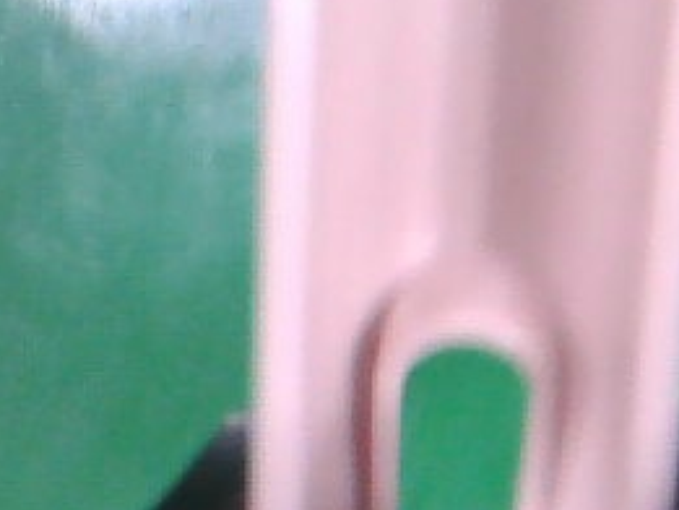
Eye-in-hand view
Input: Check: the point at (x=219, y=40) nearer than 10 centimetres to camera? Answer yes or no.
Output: no
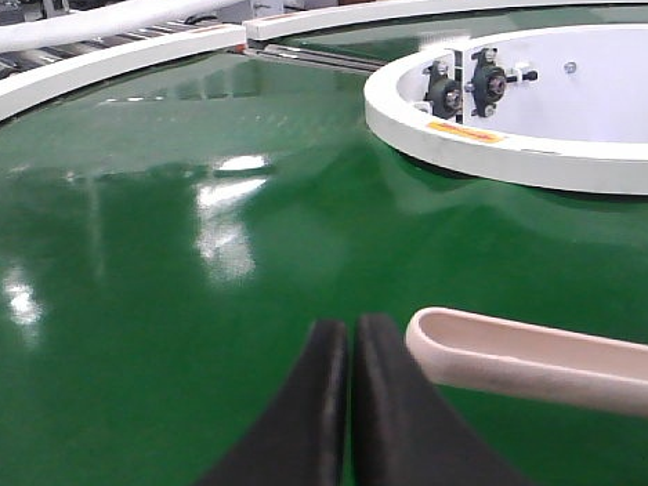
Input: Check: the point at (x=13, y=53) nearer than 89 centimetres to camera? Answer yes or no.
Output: no
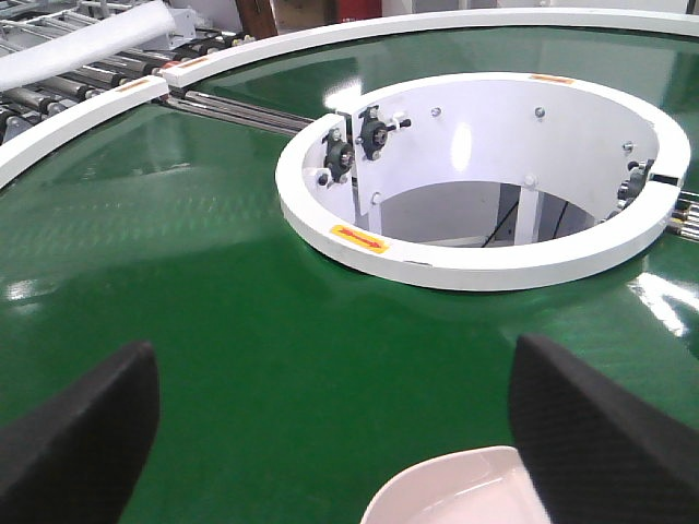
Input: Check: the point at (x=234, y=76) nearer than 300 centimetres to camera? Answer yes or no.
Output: yes
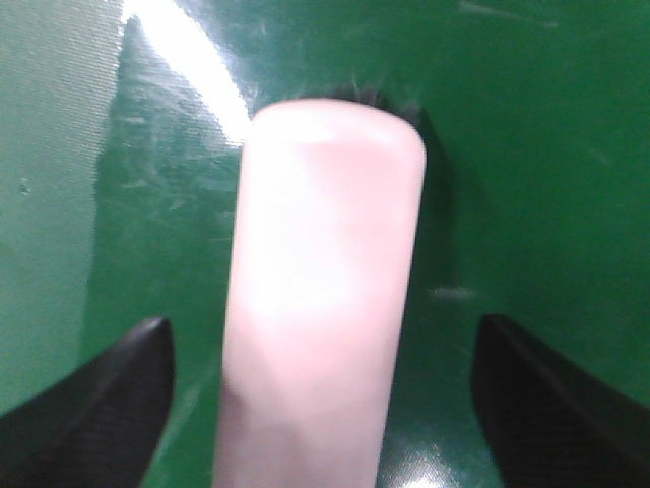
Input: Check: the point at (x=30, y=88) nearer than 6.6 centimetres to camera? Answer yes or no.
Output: no
